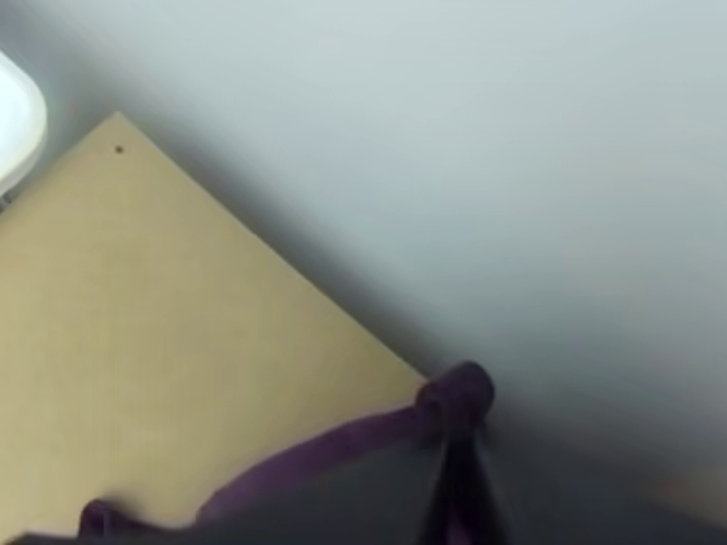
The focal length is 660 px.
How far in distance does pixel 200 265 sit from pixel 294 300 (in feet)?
0.25

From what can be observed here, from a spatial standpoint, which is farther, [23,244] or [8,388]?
[23,244]

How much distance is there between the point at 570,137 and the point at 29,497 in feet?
1.49

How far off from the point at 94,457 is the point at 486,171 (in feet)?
1.23

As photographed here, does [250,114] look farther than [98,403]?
Yes

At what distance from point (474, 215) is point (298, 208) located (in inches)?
6.71

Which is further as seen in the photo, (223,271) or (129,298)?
(223,271)

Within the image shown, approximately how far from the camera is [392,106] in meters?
0.54

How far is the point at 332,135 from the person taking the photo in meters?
0.57

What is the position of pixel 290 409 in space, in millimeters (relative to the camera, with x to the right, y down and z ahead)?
(-51, 93, 443)

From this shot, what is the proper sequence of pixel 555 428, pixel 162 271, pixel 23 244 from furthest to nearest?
pixel 555 428
pixel 162 271
pixel 23 244

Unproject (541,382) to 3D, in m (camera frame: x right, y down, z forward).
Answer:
(0.182, 0.115, 0.659)

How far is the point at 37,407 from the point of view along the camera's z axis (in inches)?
13.23

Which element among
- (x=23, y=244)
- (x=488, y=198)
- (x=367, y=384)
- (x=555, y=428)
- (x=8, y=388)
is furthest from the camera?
(x=555, y=428)

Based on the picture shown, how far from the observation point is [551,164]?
518 millimetres

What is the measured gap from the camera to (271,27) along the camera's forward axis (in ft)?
1.74

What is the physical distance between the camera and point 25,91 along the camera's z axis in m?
0.40

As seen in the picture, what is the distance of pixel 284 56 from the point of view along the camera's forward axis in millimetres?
542

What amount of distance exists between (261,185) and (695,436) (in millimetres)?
523

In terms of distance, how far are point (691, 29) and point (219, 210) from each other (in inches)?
14.71

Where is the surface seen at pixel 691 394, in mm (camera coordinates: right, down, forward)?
(330, 125, 605)

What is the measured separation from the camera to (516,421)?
703mm

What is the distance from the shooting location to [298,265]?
0.67 meters
